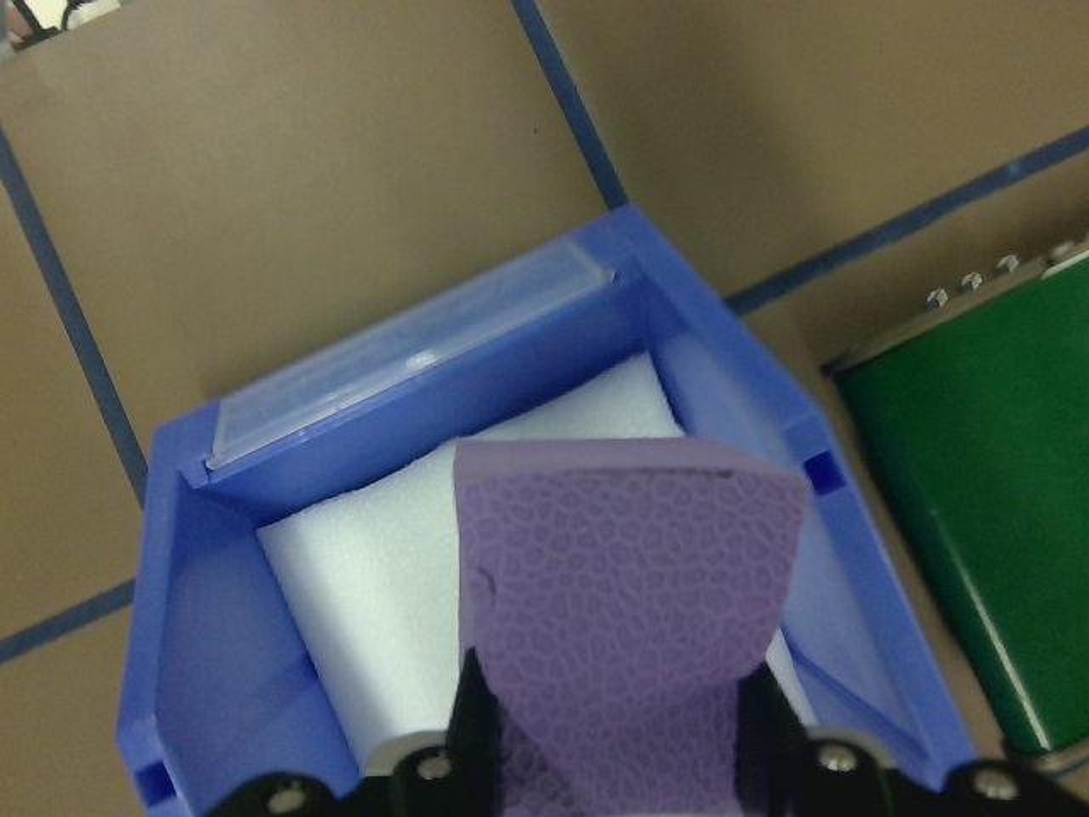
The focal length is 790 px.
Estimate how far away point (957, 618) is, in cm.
27.8
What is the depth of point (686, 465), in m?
0.135
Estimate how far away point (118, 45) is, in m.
0.347
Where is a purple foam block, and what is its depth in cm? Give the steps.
Pixel: (625, 562)
Opposite edges: (462, 629), (777, 624)
Apparent size = √((777 − 462)² + (629 − 624)²) = 315 px
Actual size ≈ 5.6 cm
Distance from the camera = focal length × actual size / apparent size = 790 × 5.6 / 315 = 14.0 cm
